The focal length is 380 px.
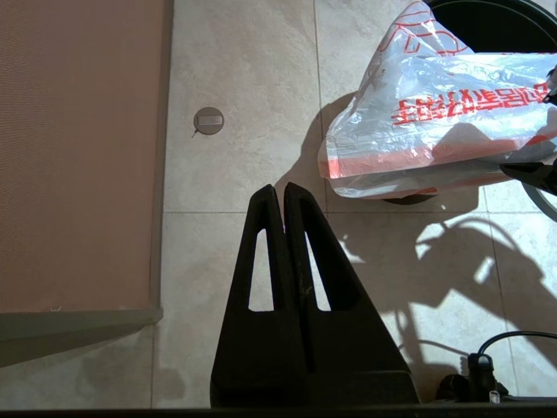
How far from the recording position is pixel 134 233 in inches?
20.61

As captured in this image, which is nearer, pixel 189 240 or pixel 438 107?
pixel 438 107

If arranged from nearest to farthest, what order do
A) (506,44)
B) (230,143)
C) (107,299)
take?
(107,299)
(506,44)
(230,143)

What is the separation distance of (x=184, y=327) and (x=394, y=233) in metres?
0.419

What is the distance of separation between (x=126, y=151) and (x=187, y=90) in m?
0.329

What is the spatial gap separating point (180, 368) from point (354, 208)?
0.425 m

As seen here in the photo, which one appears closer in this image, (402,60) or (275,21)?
(402,60)

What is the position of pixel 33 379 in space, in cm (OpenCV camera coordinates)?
(-40.5, 28.3, 58.1)

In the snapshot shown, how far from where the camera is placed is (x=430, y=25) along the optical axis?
1.618 feet

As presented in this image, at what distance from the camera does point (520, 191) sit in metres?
0.785

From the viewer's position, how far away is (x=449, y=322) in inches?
26.92

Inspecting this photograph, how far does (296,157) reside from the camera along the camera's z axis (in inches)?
29.85

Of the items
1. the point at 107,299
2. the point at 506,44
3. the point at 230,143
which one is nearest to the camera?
the point at 107,299

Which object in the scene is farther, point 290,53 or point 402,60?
point 290,53

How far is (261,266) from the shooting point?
0.682m

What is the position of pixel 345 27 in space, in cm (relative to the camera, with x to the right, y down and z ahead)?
(15.1, -41.4, 87.9)

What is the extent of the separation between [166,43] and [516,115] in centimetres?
62.7

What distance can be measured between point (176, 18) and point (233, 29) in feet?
0.424

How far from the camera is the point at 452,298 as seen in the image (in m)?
0.699

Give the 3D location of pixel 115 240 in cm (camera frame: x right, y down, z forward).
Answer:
(-20.3, 3.9, 45.3)

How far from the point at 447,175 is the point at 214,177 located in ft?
1.358

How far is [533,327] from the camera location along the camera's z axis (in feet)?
2.290

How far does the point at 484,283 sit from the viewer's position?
0.714 m
